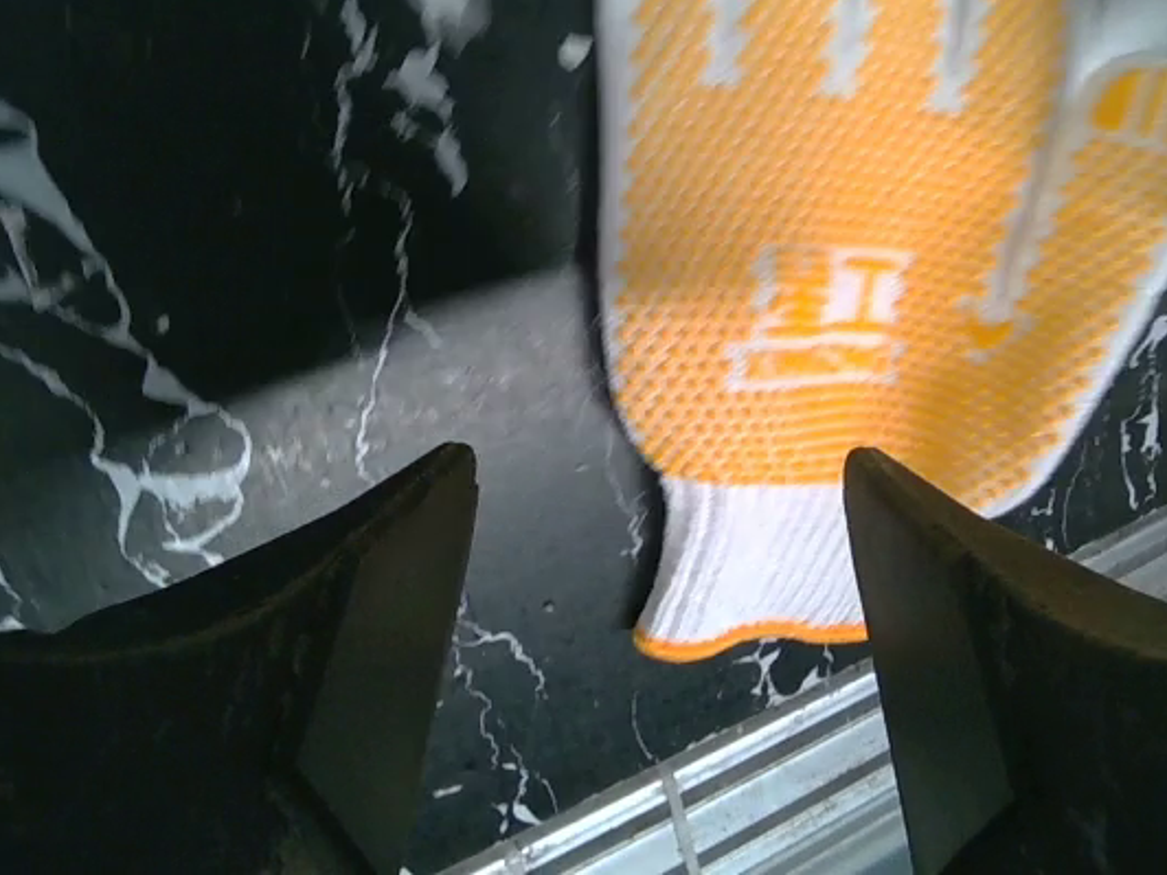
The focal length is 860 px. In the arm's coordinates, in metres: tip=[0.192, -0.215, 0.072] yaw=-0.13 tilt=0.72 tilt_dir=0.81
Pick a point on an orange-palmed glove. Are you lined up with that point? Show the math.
Orange-palmed glove: pixel (915, 156)
Where the gripper would land if lowered vertically: (556, 377)
Offset right in the picture ≈ 0.079 m
Offset up in the picture ≈ 0.047 m
Picture right, in the arm's axes = (cos(yaw), sin(yaw)) = (cos(-0.13), sin(-0.13)) = (0.992, -0.130)
Picture up, in the arm's axes = (-sin(yaw), cos(yaw)) = (0.130, 0.992)
Move = offset right × picture right + offset up × picture up = 0.079 × (0.992, -0.130) + 0.047 × (0.130, 0.992) = (0.084, 0.036) m
New position = tip + move = (0.192, -0.215) + (0.084, 0.036) = (0.276, -0.179) m
Distance to move = √(0.084² + 0.036²) = 0.091 m
Lined up (within 0.02 m)? 0.091 ≥ 0.02, so no
